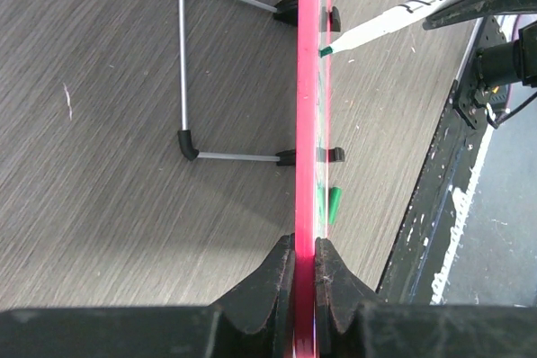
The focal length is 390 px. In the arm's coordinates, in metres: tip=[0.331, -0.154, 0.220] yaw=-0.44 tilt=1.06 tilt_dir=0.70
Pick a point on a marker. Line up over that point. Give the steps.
Marker: pixel (403, 15)
Spot straight below the gripper: (152, 230)
Gap right in the image ≈ 0.052 m
Gap up in the image ≈ 0.105 m
Image right, in the arm's axes = (cos(yaw), sin(yaw)) = (cos(-0.44), sin(-0.44)) = (0.905, -0.426)
Image up, in the arm's axes = (-sin(yaw), cos(yaw)) = (0.426, 0.905)
Move = gap right * image right + gap up * image up = 0.052 * (0.905, -0.426) + 0.105 * (0.426, 0.905) = (0.092, 0.073) m
Target = tip + move = (0.331, -0.154) + (0.092, 0.073) = (0.423, -0.081) m
Length of the move = sqrt(0.092^2 + 0.073^2) = 0.117 m
Lined up to begin with (within 0.02 m)? 0.117 >= 0.02, so no
